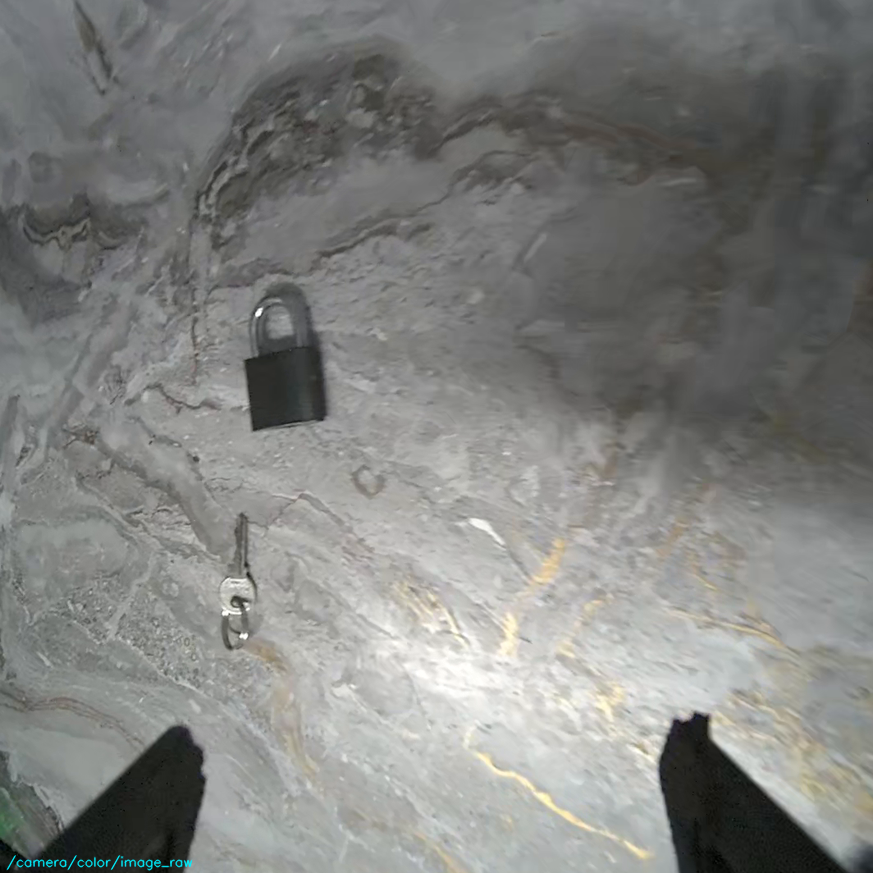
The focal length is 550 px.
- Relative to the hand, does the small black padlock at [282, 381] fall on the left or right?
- Left.
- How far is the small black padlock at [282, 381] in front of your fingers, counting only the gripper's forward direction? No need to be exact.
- Approximately 145mm.
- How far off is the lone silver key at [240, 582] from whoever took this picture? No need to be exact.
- Approximately 242mm.
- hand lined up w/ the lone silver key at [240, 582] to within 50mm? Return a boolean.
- False
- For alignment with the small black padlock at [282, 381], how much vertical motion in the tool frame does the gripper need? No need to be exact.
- Up 10mm.
